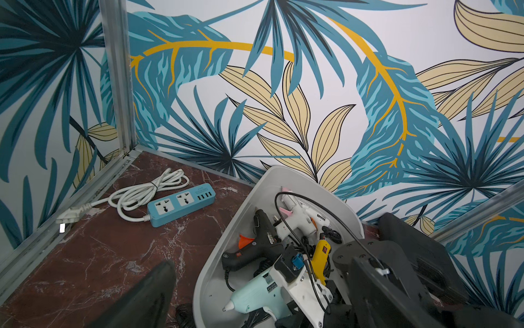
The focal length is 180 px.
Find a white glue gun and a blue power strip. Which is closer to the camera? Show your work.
White glue gun: at (304, 219), depth ≈ 54.2 cm
Blue power strip: at (166, 208), depth ≈ 42.9 cm
Comparison: 42.9 < 54.2
Closer: blue power strip
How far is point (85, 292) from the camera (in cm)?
31.0
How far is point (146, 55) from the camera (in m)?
0.442
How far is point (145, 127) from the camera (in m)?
0.558
